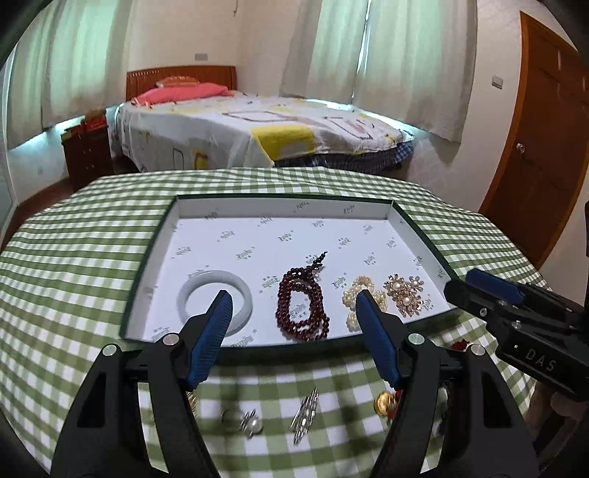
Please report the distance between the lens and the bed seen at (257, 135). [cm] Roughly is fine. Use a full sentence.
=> The range from the camera to the bed seen at (257, 135) is 49cm.
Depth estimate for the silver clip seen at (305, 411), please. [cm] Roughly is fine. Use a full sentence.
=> The camera sees the silver clip seen at (305, 411) at a depth of 13cm.
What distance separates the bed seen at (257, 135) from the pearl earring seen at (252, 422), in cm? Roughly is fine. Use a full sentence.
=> A string stretched from the bed seen at (257, 135) to the pearl earring seen at (252, 422) would measure 53cm.
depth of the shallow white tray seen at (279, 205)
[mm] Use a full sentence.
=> From where the picture was taken, the shallow white tray seen at (279, 205) is about 312mm away.
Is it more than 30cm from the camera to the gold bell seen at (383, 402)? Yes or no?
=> no
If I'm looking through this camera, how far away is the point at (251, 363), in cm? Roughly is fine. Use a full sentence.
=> Measured from the camera, the point at (251, 363) is 15cm away.
